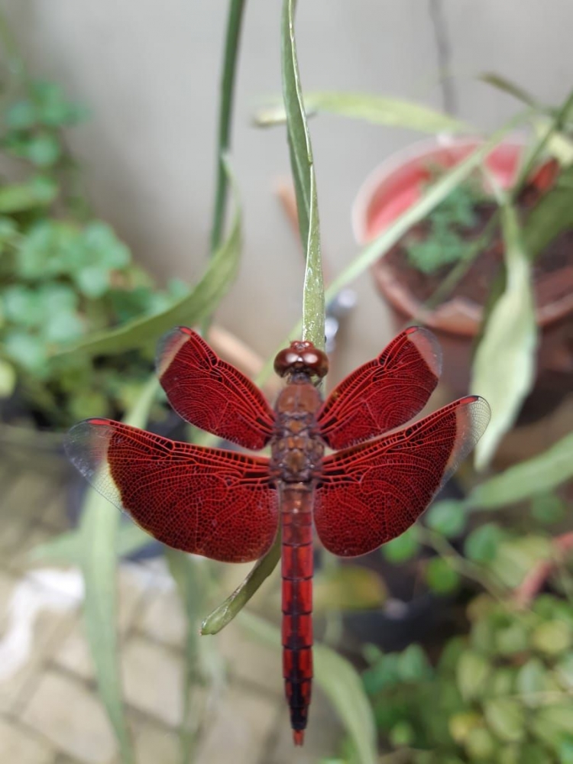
In this image, is the long narrow leaf @ (x=405, y=224) over 39 cm away from the camera? Write 1 for yes and 0 for no. 0
From this vantage point, how far off is the red dragonfly @ (x=292, y=471) (cm)? Just the number. 16.9
How far into the scene is the grass blade @ (x=506, y=344), counting from the camera (cm)? Just the number. 21.4
How much more distant from the viewpoint is the spot at (x=566, y=621) than the spot at (x=101, y=432) (cm)? Just the number. 8.4
distance camera the spot at (x=560, y=612)
(Unit: cm) Just the number. 24.8
